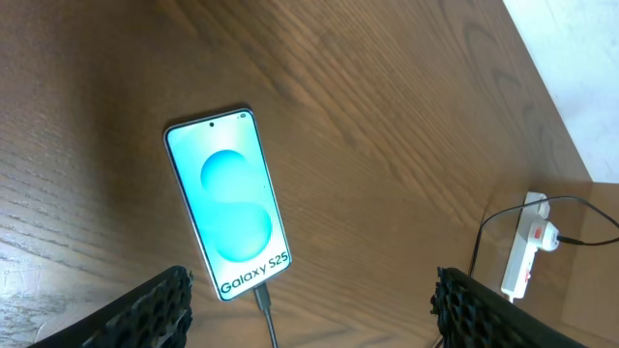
Find the depth of the spot at (569, 164).
76.5 centimeters
I need the depth offset of the spot at (337, 207) relative to the spot at (239, 304), please.
5.6 centimeters
What's the distance between the spot at (450, 91) and the spot at (162, 306)?
43.6 centimeters
